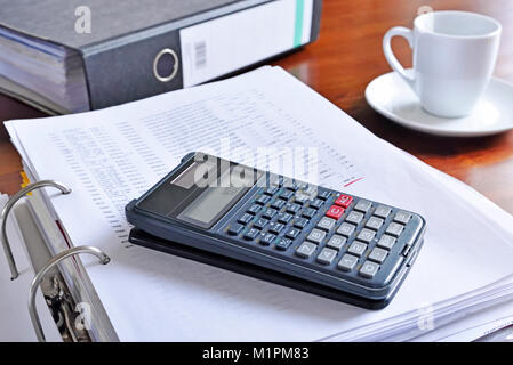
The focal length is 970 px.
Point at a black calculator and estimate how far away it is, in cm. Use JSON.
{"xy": [279, 229], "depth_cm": 43.3}
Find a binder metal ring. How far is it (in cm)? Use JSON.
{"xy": [45, 272], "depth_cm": 40.6}
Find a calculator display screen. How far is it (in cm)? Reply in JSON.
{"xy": [219, 195], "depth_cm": 45.4}
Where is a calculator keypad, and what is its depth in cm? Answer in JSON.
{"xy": [326, 230], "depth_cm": 43.4}
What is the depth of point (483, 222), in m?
0.46
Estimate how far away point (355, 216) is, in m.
0.44
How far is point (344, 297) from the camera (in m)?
0.41
